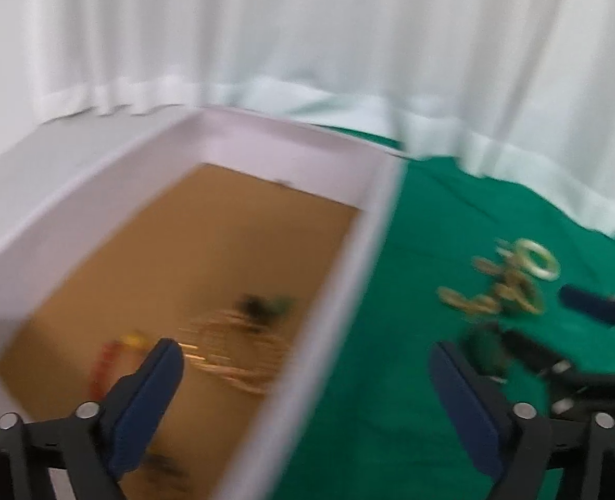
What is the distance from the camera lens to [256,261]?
1.121 feet

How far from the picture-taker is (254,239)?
0.366 metres

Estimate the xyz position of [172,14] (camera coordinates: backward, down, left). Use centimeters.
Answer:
(-51.0, -51.2, 29.0)

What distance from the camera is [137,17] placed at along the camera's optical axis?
0.498 m

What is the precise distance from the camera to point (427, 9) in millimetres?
420

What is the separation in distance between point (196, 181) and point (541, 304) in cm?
51.0

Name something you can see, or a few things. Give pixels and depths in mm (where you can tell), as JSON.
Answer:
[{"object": "white box", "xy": [374, 232], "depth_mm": 254}, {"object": "blurred pearl necklace", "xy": [229, 346]}, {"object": "red bead bracelet", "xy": [112, 356]}]

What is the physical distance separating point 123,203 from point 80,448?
0.355 m

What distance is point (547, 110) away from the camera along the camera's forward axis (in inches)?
17.79

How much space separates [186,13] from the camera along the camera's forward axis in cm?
49.8

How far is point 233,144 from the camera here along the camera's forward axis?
43.9cm

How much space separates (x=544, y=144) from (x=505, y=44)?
0.708 feet

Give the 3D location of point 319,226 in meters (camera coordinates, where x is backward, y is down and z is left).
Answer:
(-0.395, -0.029, -0.015)

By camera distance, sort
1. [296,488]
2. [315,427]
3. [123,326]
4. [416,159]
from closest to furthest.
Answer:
1. [296,488]
2. [315,427]
3. [123,326]
4. [416,159]

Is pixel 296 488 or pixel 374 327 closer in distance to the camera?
pixel 296 488

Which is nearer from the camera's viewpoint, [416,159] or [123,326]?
[123,326]

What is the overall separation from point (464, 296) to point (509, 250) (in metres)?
0.150

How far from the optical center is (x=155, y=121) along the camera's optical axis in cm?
63.3
